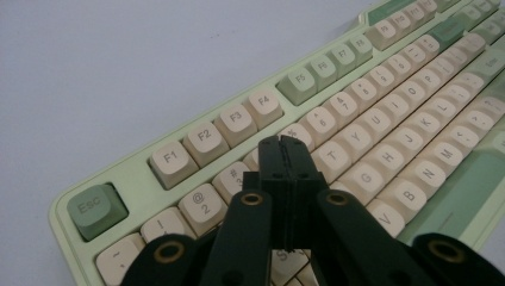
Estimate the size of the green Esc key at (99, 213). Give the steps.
Real size ≈ 1.9 cm
Edges: (85, 191), (108, 228)
Size in pixels = sqrt((108 - 85)^2 + (228 - 191)^2) = 44 px
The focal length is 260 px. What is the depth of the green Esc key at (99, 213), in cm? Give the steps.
Distance from the camera = focal length * real size / size in pixels = 260 * 1.9 / 44 = 11.2 cm
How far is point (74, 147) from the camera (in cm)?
16.4
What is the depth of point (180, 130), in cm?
13.7
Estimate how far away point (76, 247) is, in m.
0.107
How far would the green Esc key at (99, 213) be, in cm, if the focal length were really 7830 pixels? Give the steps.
Distance from the camera = focal length * real size / size in pixels = 7830 * 1.9 / 44 = 338.1 cm
